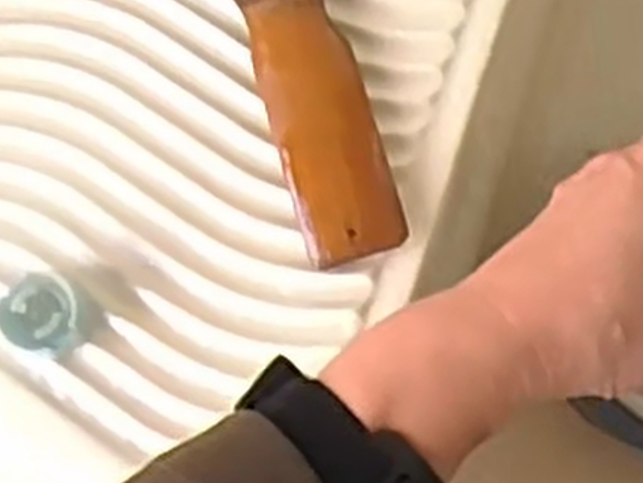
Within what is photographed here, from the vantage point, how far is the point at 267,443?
0.32 m

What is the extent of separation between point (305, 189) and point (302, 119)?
2.7 centimetres

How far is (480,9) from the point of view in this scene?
47.0 cm

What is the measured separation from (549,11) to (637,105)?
7.0cm

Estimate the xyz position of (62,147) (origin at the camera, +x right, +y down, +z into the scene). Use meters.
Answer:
(-0.102, -0.037, 0.469)

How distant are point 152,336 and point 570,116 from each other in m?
0.27

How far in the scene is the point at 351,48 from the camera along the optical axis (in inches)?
18.17

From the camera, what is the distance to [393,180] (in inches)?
17.87

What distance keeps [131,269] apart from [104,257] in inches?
0.45

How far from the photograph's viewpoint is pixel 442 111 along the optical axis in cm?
46.3

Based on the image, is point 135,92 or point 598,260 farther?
point 135,92

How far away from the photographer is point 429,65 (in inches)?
18.32

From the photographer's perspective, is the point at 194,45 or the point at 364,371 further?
the point at 194,45

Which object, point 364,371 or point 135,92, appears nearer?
point 364,371

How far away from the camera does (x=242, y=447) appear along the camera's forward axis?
1.047 feet

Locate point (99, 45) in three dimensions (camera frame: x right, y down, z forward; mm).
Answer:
(-89, -78, 474)

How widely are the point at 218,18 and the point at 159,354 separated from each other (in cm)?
13.3

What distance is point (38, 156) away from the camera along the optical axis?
1.541ft

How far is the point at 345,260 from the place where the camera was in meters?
0.45

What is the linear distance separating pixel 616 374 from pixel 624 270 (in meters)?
0.03

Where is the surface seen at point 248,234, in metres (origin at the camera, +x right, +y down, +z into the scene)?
(-0.028, -0.003, 0.458)
